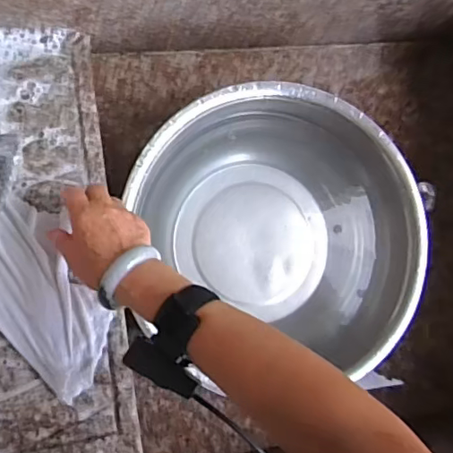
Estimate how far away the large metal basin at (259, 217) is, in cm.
67.8
